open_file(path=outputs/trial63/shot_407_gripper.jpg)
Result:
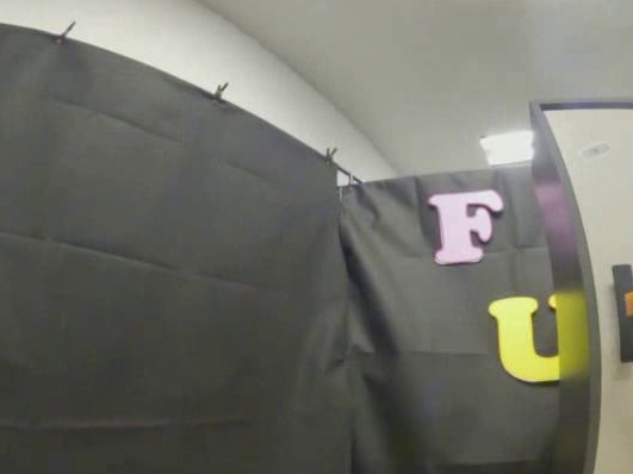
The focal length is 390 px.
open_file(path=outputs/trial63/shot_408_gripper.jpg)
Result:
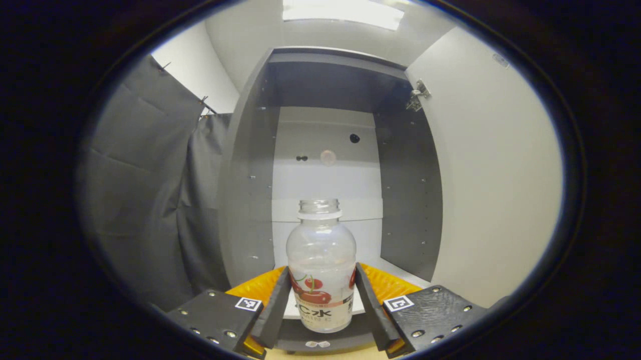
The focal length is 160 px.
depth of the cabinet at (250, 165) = 274 millimeters
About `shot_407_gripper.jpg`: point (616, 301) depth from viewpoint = 443 millimeters
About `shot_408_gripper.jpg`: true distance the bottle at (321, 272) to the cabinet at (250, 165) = 242 millimeters
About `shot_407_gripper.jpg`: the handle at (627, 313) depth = 417 millimeters
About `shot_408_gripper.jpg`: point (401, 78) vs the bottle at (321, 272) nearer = The bottle at (321, 272)
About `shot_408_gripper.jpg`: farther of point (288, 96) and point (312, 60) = Point (288, 96)
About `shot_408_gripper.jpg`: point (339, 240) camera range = 110 millimeters
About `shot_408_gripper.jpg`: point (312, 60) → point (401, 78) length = 233 millimeters
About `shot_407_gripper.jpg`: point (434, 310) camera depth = 1283 millimeters
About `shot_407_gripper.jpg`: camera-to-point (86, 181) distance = 758 millimeters
